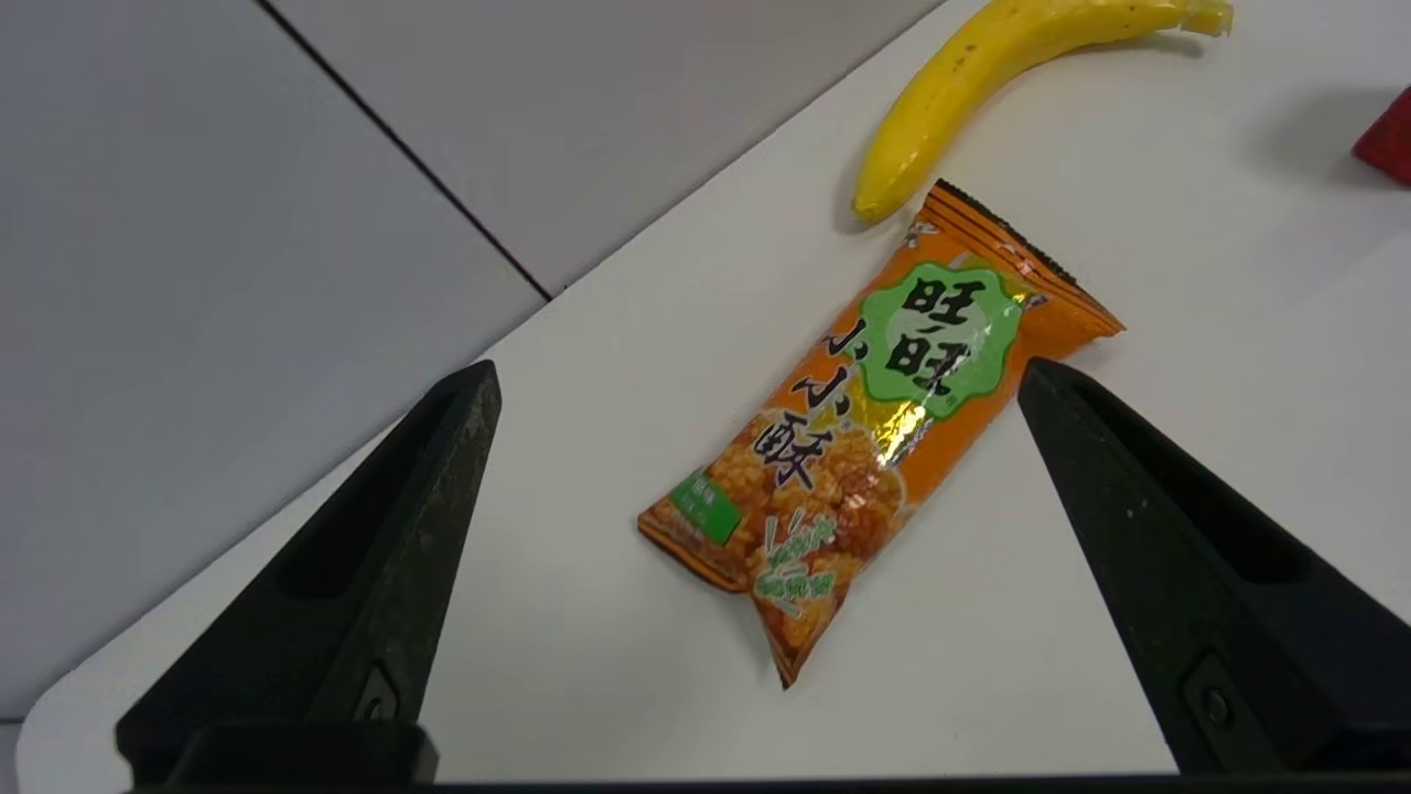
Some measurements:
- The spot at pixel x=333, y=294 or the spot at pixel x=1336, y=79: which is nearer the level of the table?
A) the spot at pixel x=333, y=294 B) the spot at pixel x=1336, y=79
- B)
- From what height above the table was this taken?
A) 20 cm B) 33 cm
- B)
